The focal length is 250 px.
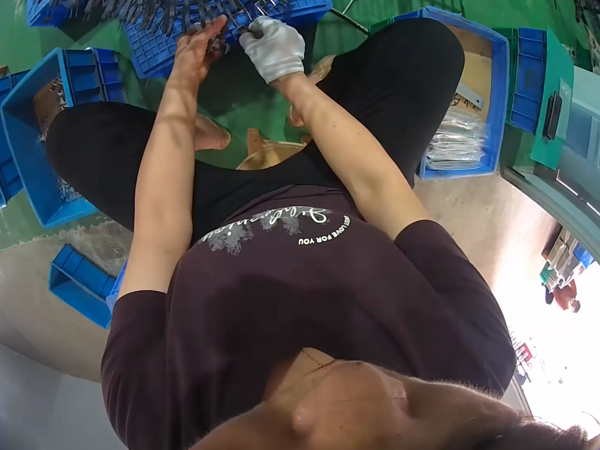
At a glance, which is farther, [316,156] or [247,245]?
[316,156]

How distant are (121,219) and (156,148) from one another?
157 mm

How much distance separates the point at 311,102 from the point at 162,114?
0.21m

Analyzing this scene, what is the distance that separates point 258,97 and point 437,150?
0.49 m

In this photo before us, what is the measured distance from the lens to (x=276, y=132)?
0.69 m

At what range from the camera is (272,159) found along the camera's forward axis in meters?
0.48

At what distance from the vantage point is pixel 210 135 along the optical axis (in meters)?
0.56

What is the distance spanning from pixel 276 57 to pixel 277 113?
37.7 centimetres

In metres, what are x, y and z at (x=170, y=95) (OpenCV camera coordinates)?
(-0.184, -0.186, 0.284)

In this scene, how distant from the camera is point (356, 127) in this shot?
0.31m

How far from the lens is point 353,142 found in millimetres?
312

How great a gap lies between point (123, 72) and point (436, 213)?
1306 mm

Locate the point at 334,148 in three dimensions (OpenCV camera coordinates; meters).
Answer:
(0.048, -0.103, 0.321)

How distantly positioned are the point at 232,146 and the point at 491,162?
76.3cm

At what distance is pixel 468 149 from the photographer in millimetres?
519

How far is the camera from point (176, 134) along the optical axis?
0.29 m

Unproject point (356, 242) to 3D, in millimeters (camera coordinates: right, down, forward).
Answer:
(47, 14, 202)

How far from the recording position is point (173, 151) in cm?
29.1

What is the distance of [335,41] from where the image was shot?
562 millimetres
